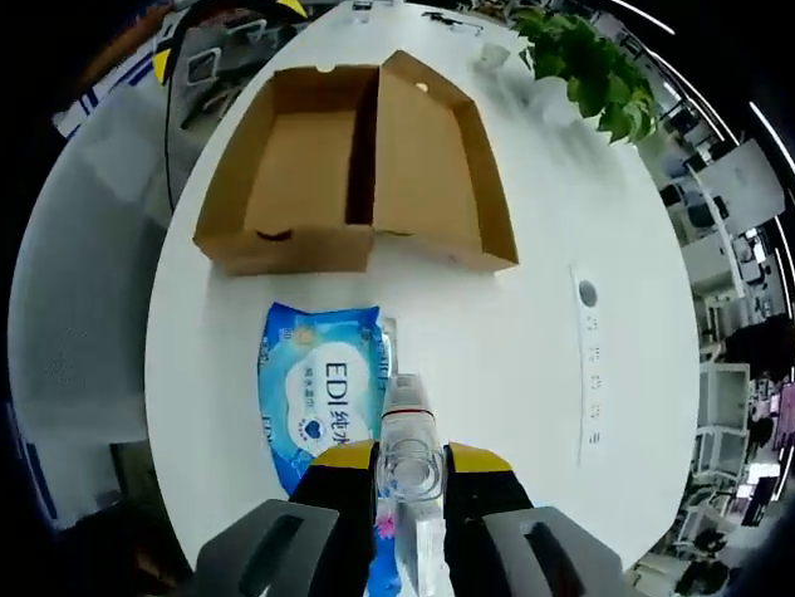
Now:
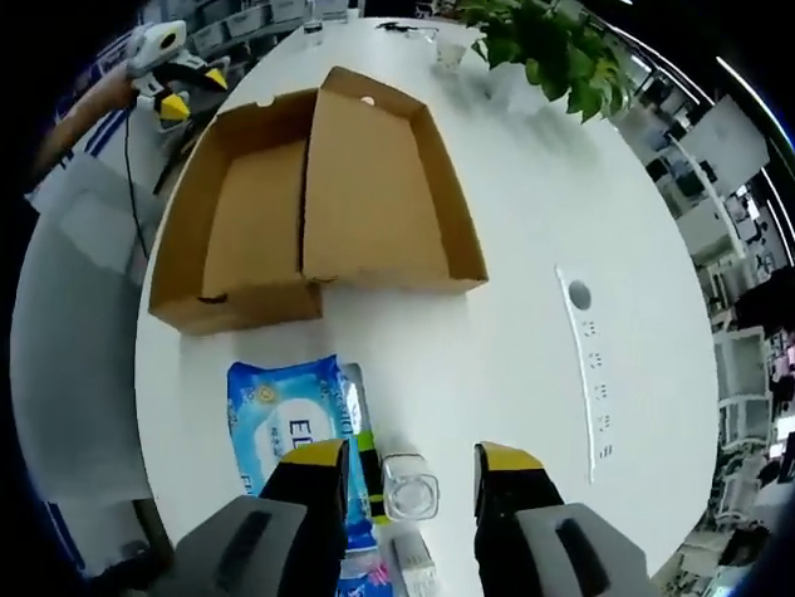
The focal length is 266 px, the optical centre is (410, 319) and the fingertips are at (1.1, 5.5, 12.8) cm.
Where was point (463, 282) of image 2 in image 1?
[497, 261]
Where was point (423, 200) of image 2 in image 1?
[464, 182]
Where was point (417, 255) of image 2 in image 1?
[457, 228]
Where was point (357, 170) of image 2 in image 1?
[414, 146]
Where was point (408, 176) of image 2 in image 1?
[453, 160]
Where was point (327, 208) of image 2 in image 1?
[392, 173]
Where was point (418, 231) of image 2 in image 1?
[461, 209]
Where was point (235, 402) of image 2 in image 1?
[270, 341]
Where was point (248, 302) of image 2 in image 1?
[299, 246]
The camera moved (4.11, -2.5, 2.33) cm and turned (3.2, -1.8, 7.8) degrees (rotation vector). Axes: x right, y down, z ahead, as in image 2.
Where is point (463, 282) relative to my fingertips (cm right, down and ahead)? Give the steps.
Match in image 1: (497, 261)
Lens distortion: too large to triangulate
Depth by eye ≈ 22.0 cm
Right of the camera = (x - centre x) × depth / focal length = (463 - 410) × 22.0 / 266 = 4.4 cm
Down from the camera = (y - centre y) × depth / focal length = (282 - 319) × 22.0 / 266 = -3.1 cm
Offset = (right, down, depth) - fingertips = (4.4, -3.1, 22.0) - (1.1, 5.5, 12.8) = (3.3, -8.6, 9.2) cm
Between the fingers? no
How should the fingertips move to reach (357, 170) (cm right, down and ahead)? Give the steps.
Match in image 1: (414, 146)
Lens distortion: too large to triangulate
Depth by eye ≈ 22.4 cm
Right of the camera ≈ -5.1 cm
Down from the camera ≈ -14.4 cm
Offset = (right, down, depth) - fingertips = (-5.1, -14.4, 22.4) - (1.1, 5.5, 12.8) = (-6.2, -19.9, 9.6) cm
Between the fingers? no
